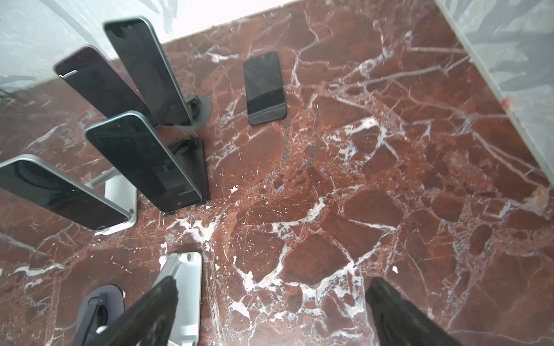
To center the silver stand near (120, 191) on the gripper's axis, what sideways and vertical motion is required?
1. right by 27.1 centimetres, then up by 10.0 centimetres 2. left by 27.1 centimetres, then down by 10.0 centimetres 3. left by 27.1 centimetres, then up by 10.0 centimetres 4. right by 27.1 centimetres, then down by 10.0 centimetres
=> 2
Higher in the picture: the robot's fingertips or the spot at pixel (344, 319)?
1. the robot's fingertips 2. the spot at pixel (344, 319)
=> 1
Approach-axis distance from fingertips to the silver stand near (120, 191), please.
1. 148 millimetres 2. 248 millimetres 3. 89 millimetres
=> 2
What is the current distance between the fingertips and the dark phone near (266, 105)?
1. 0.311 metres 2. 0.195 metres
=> 1
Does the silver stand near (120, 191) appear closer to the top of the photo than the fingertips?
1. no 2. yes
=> 2
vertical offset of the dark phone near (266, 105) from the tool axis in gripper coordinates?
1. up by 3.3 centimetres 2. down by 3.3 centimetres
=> 1
